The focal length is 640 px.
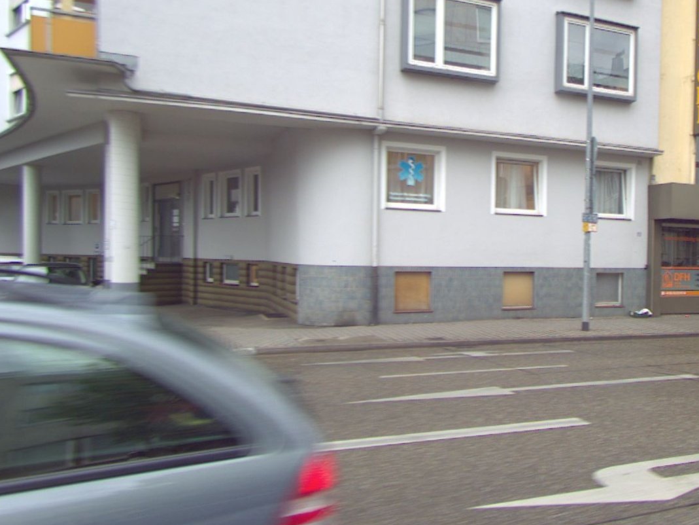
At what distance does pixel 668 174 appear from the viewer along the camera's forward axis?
16.8 m

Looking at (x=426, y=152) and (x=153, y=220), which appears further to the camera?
(x=153, y=220)

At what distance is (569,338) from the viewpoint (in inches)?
504

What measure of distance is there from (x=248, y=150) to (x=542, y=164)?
326 inches

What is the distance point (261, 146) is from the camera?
18150mm

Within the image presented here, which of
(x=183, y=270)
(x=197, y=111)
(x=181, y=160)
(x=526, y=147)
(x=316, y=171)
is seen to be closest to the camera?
(x=197, y=111)

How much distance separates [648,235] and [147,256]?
1773 centimetres

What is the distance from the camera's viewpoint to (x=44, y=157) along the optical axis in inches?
865

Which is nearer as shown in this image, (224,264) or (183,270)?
(224,264)

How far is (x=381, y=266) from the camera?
47.6ft

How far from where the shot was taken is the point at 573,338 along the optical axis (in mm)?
12782

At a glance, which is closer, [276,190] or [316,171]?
[316,171]

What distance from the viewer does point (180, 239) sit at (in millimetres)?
23506

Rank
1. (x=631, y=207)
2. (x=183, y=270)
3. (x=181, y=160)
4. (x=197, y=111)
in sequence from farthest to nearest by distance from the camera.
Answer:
(x=183, y=270) → (x=181, y=160) → (x=631, y=207) → (x=197, y=111)

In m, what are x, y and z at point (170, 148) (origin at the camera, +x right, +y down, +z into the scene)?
(-4.90, -3.04, 19.00)

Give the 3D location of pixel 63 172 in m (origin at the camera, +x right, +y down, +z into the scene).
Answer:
(-10.70, -3.28, 26.46)

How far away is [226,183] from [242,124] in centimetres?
557

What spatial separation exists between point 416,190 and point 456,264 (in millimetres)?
1936

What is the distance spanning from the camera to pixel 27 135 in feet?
69.6

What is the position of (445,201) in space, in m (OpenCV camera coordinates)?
(2.27, -1.38, 14.96)

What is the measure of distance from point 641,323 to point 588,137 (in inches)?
178

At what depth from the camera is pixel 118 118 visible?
13.4m

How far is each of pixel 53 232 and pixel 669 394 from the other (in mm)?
28913
